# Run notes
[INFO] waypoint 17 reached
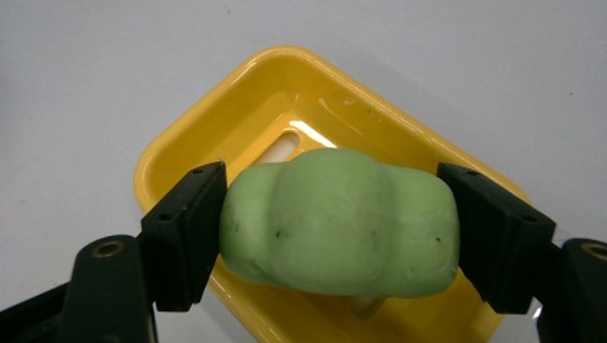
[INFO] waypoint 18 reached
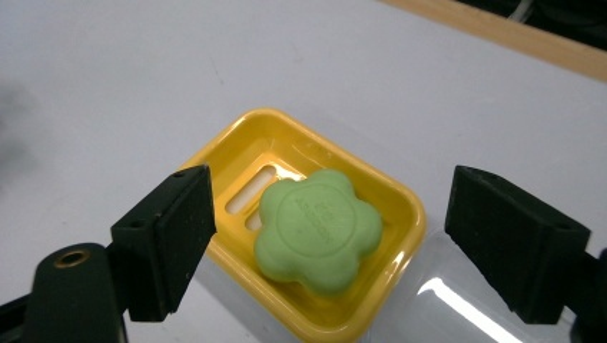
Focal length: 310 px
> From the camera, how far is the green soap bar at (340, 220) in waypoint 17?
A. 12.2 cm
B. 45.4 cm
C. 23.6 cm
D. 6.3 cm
D.
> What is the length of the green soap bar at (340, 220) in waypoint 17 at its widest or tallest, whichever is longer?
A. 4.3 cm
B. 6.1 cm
B.
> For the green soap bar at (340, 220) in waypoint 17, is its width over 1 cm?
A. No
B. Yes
B.
